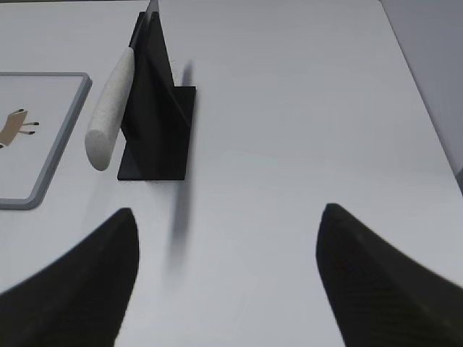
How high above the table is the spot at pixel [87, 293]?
26.1 cm.
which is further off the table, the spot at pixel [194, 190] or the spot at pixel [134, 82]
The spot at pixel [134, 82].
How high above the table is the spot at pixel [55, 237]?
0.0 cm.
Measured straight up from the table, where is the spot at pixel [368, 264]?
25.7 cm.
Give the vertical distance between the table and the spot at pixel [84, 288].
26.3 cm.
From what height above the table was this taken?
34.0 cm.
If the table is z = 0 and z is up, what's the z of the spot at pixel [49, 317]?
27.2 cm.
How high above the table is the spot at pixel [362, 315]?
24.8 cm.
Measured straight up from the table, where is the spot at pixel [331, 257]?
23.9 cm.
